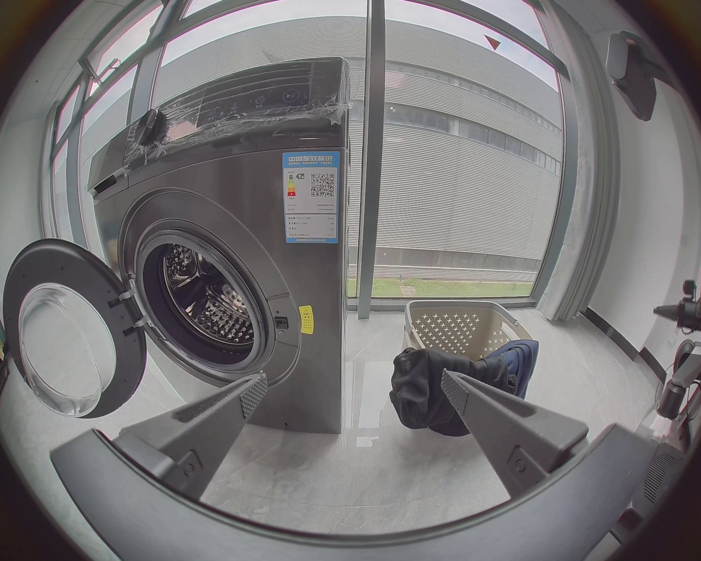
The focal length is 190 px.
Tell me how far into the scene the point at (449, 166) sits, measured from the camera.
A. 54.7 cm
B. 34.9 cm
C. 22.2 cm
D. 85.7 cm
D.
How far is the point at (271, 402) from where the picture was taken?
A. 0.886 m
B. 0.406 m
B.
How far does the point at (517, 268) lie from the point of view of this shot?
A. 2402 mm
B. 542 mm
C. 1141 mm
C.
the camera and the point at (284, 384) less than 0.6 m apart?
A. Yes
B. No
A.
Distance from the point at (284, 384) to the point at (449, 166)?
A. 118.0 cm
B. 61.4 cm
A.
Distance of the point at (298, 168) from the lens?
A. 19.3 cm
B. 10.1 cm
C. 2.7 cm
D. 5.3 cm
A.
